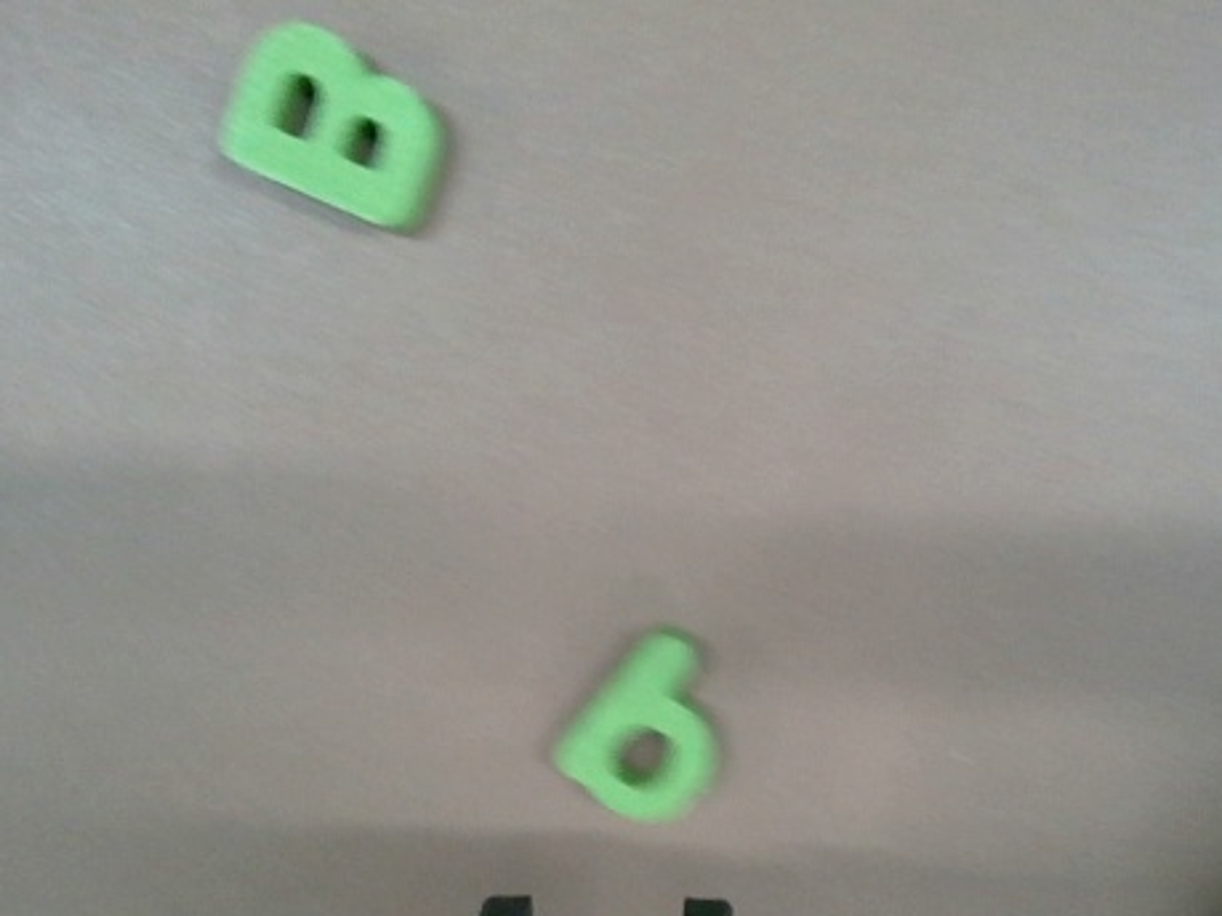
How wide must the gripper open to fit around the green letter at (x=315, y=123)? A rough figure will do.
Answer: Roughly 2 centimeters.
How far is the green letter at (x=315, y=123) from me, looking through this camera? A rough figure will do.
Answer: Roughly 17 centimeters.
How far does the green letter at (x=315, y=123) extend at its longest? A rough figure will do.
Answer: Roughly 3 centimeters.
